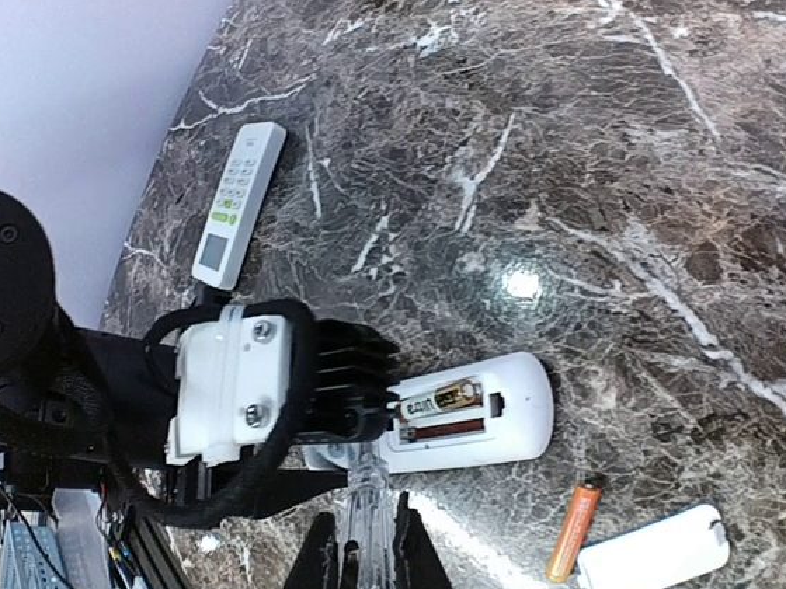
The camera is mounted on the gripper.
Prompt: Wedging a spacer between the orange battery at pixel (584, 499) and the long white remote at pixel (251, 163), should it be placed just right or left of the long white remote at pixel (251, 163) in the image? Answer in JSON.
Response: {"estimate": "right"}

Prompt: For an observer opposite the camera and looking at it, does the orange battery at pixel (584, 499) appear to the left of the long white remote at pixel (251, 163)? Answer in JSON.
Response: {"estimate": "yes"}

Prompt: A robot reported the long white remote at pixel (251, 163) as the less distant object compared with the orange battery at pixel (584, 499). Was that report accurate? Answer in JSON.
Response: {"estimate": "no"}

